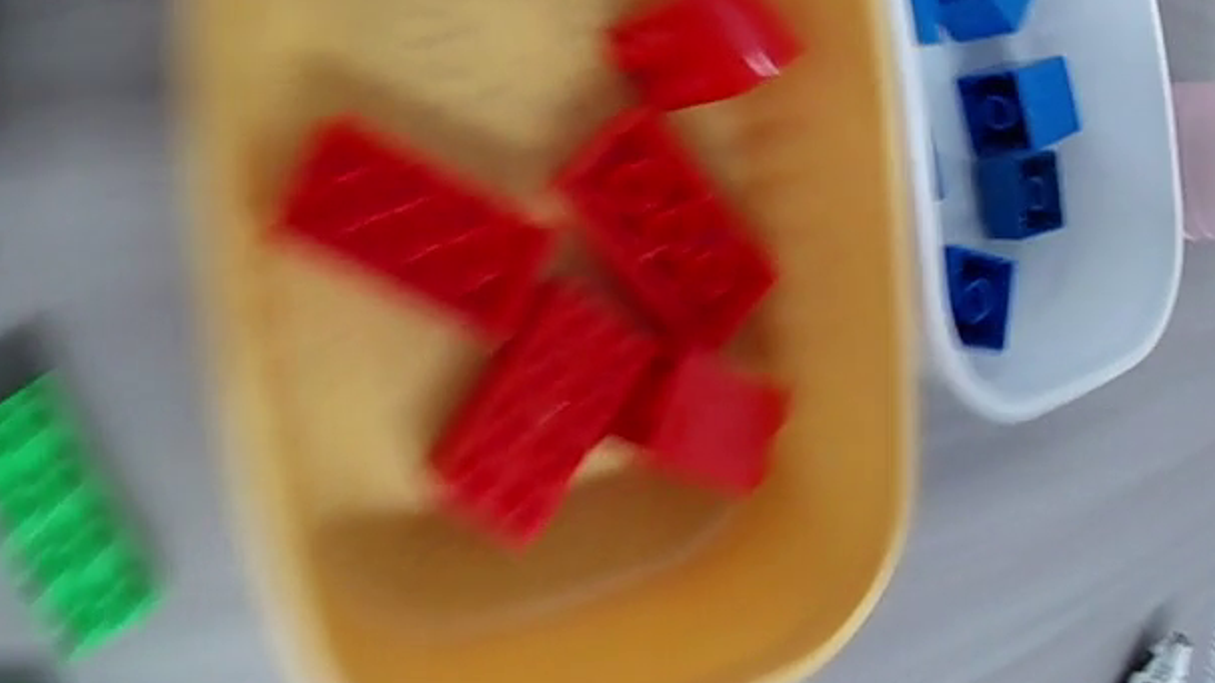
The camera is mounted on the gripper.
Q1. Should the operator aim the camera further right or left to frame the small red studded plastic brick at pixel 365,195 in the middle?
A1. Left.

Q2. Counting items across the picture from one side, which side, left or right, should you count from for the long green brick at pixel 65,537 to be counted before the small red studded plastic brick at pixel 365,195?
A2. Left.

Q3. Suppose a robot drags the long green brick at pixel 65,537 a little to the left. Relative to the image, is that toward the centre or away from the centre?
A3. Away from the centre.

